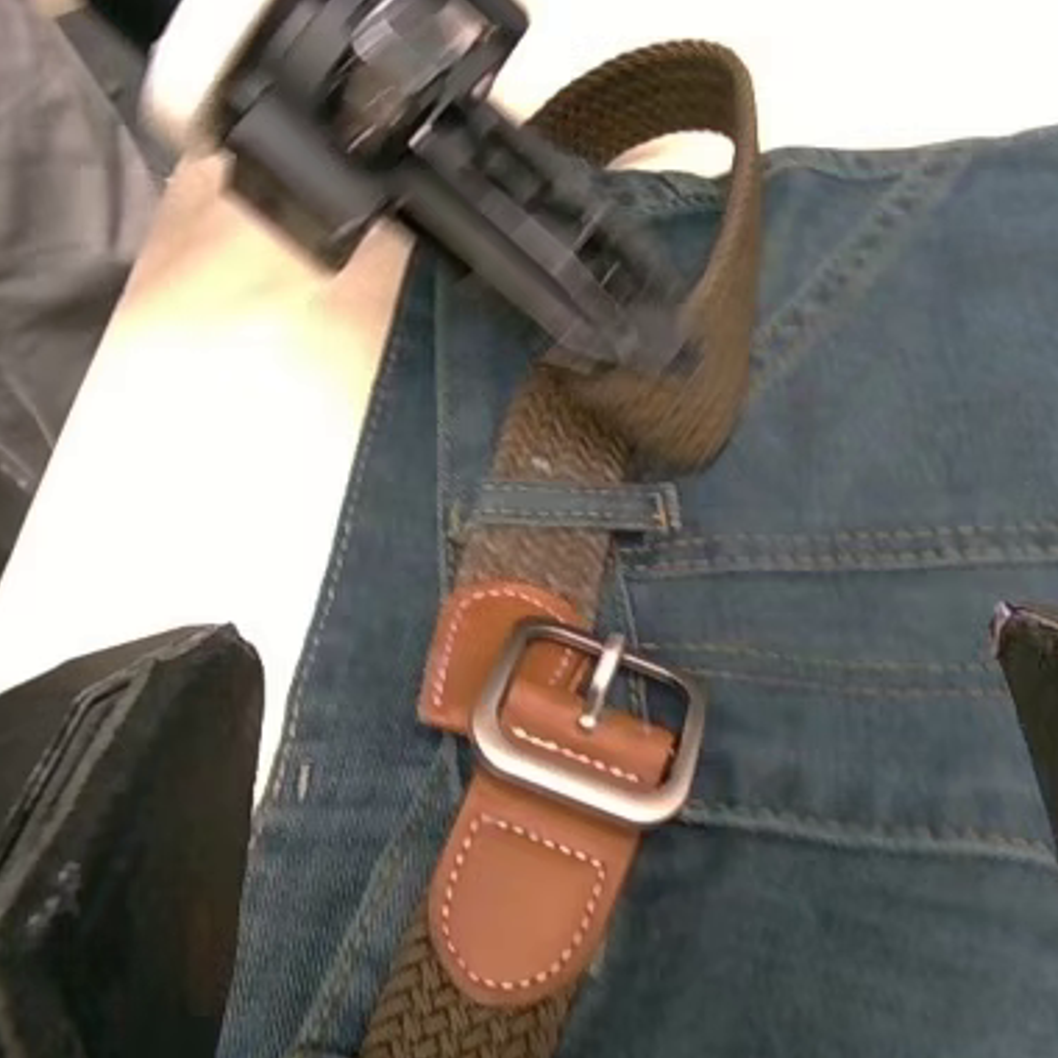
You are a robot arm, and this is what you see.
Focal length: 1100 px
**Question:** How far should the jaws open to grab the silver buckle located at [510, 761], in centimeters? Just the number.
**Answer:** 3.9

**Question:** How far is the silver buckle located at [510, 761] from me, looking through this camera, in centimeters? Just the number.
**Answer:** 18.5

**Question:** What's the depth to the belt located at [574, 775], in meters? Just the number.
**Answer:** 0.185

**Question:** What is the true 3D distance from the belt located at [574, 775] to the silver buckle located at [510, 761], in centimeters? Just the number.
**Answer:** 1.1

